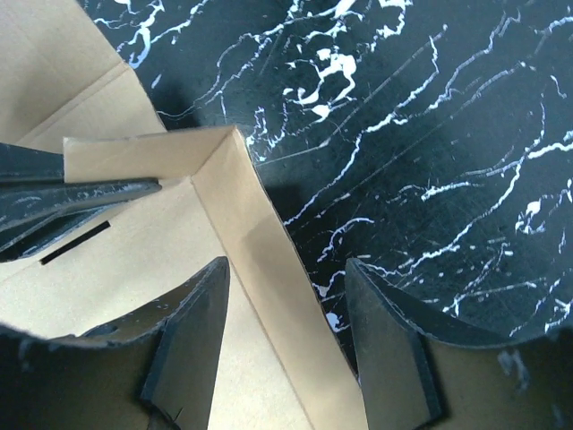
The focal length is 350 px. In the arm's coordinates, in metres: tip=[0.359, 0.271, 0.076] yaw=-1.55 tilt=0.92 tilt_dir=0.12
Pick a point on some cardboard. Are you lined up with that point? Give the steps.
Cardboard: pixel (285, 376)
Going straight down, the gripper lands at: (300, 255)
Gap right in the picture ≈ -0.008 m
Gap up in the picture ≈ -0.069 m
Picture right, in the arm's axes = (cos(yaw), sin(yaw)) = (cos(-1.55), sin(-1.55)) = (0.021, -1.000)
Picture up, in the arm's axes = (-sin(yaw), cos(yaw)) = (1.000, 0.021)
Move = gap right × picture right + gap up × picture up = -0.008 × (0.021, -1.000) + (-0.069) × (1.000, 0.021) = (-0.069, 0.007) m
New position = tip + move = (0.359, 0.271) + (-0.069, 0.007) = (0.290, 0.278) m
Length of the move = √((-0.069)² + 0.007²) = 0.069 m
Lined up (within 0.02 m)? 0.069 ≥ 0.02, so no
